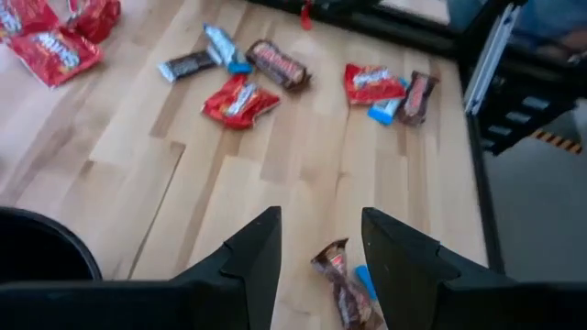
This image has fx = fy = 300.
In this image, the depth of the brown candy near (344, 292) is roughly 27.3 cm.
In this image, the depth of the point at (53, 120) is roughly 31.4 cm.
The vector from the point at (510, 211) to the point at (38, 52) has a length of 177.9 cm.
